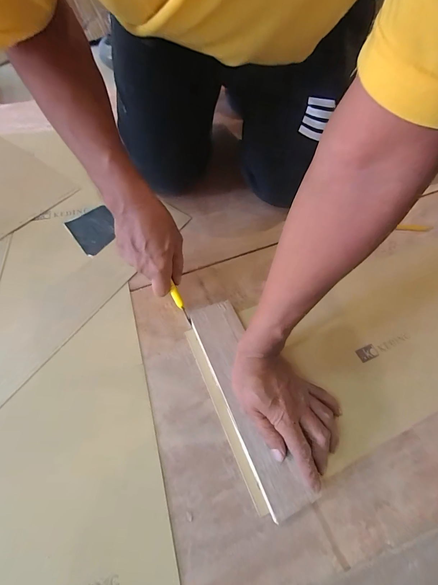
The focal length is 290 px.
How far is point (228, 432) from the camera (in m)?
0.358
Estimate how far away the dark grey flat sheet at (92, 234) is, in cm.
49.7
